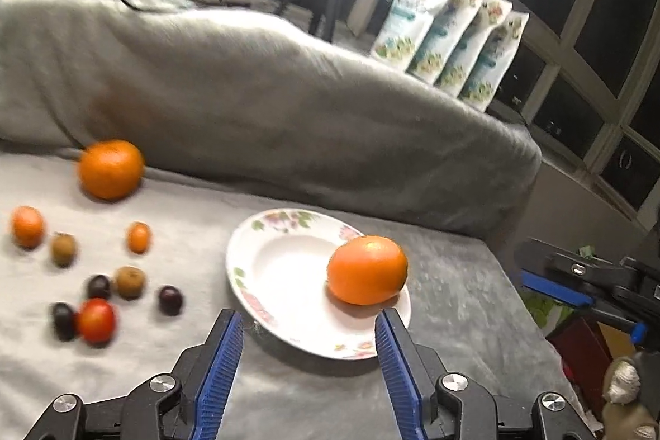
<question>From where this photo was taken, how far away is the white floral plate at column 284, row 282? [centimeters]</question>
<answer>32.0 centimeters</answer>
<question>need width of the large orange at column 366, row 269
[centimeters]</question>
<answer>7.3 centimeters</answer>
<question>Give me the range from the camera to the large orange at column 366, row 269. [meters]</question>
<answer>0.290 meters</answer>
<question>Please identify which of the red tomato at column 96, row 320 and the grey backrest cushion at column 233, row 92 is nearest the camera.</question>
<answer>the red tomato</answer>
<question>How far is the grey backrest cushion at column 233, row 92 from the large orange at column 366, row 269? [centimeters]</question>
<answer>22.3 centimeters</answer>
